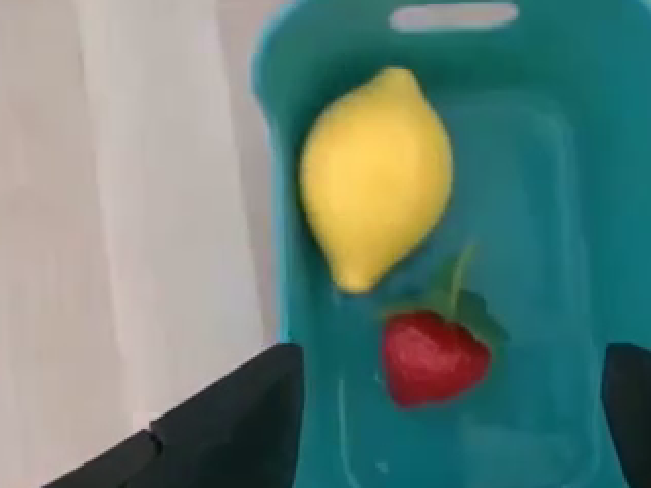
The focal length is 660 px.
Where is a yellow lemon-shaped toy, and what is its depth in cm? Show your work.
Position in the image: (378, 152)
Endpoints: (330, 106), (414, 246)
Span in the image = sqrt((414 - 330)^2 + (246 - 106)^2) = 163 px
True span ≈ 4.5 cm
Depth = focal length * true span / span in the image = 660 * 4.5 / 163 = 18.2 cm
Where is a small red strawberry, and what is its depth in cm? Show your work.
Position in the image: (441, 337)
Endpoints: (419, 300), (460, 394)
Span in the image = sqrt((460 - 419)^2 + (394 - 300)^2) = 103 px
True span ≈ 2.9 cm
Depth = focal length * true span / span in the image = 660 * 2.9 / 103 = 18.6 cm
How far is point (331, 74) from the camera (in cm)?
18.5
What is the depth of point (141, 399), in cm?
20.6
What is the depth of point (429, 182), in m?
0.180
